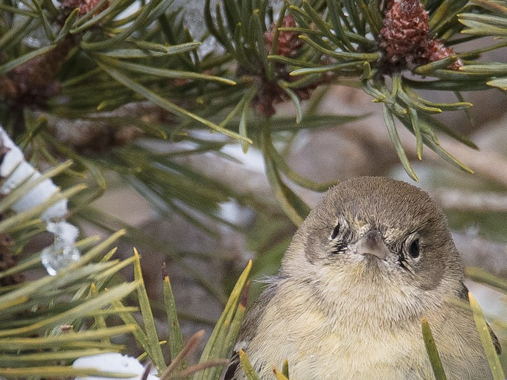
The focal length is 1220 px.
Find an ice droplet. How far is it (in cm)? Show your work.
Pixel: (60, 246)
Edges: (55, 274), (65, 222)
Size in pixels = √((65 − 55)² + (274 − 222)²) = 53 px
Real size ≈ 1.1 cm
Distance from the camera = focal length × real size / size in pixels = 1220 × 1.1 / 53 = 25.3 cm
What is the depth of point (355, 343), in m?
0.359
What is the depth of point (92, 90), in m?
0.347
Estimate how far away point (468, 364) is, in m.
0.365
